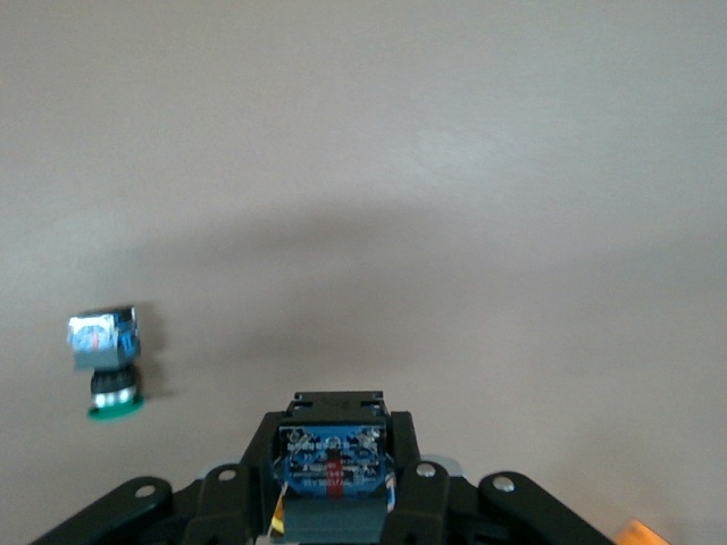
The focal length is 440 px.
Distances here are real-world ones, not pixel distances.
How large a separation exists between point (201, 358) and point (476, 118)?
0.881 ft

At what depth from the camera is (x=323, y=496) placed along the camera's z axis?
0.444 feet

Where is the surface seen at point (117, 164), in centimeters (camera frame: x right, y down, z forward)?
(-18.0, -8.0, 31.6)

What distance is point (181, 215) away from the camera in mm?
320

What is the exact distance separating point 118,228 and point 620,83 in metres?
0.368

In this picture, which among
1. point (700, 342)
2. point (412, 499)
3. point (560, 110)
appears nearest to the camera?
point (412, 499)

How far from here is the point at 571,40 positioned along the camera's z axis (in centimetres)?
28.7

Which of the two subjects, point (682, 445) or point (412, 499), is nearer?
point (412, 499)

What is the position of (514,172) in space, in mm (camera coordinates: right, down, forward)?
(103, -71, 304)

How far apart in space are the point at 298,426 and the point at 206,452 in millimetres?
262

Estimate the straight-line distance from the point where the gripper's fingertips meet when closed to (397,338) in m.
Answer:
0.170

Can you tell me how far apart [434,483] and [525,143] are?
0.255 metres

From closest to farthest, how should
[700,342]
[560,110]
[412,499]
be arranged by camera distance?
[412,499] → [560,110] → [700,342]

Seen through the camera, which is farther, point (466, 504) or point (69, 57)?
point (69, 57)

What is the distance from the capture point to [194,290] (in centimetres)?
33.0

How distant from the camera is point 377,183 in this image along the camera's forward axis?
1.017 feet

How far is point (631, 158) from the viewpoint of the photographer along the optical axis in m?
0.299

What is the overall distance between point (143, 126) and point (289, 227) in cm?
12.5

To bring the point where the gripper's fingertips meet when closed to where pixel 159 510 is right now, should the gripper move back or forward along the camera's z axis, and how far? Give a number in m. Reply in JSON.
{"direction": "back", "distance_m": 0.059}

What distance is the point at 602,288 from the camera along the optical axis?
1.037ft

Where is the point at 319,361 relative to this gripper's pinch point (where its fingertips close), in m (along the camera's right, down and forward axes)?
(-0.025, 0.007, 0.172)

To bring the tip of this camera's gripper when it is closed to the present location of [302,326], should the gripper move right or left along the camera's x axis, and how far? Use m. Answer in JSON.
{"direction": "left", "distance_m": 0.037}

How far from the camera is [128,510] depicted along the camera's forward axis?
100mm

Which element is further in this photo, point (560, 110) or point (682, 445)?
point (682, 445)

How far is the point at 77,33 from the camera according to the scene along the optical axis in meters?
0.301

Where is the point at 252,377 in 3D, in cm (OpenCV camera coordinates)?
(-8.8, 8.0, 34.1)

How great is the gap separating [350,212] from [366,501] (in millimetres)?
213
